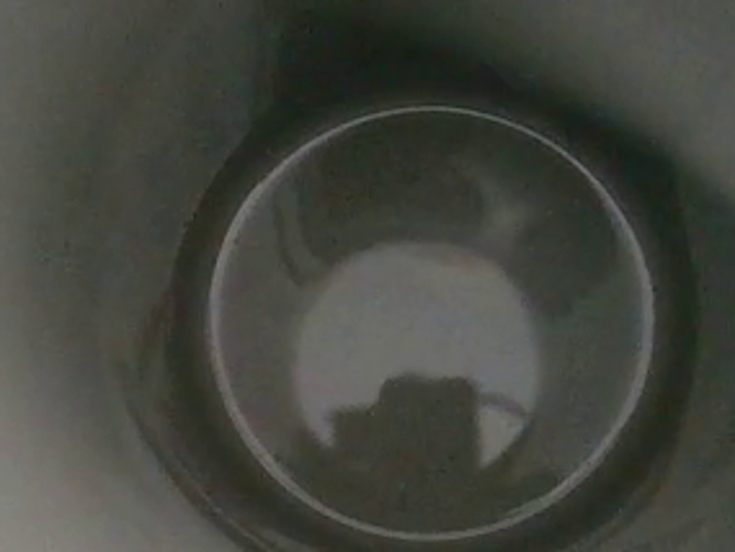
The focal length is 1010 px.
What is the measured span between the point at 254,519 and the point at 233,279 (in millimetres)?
36

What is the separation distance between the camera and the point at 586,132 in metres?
0.145

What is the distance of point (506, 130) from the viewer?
15.5 cm

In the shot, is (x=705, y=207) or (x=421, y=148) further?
(x=421, y=148)

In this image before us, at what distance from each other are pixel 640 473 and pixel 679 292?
25 mm

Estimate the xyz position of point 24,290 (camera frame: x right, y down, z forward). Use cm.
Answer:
(-2.9, 0.1, 8.1)

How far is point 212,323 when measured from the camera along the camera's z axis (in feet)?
0.492

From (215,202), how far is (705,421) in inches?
2.84

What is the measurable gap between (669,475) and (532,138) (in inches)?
2.06

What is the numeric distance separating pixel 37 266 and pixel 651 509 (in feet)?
0.281

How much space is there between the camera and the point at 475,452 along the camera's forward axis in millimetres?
149

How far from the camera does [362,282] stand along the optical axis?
15.3 cm

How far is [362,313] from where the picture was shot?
152 millimetres

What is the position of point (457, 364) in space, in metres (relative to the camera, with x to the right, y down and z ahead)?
(0.013, 0.013, 0.151)

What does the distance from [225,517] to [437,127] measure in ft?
0.215

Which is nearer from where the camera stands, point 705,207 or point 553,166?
point 705,207

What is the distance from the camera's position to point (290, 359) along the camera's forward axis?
15.1 centimetres

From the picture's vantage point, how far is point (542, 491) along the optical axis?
0.147m

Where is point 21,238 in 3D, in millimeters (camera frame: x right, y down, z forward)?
(-29, -3, 82)

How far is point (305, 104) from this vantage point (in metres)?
0.147
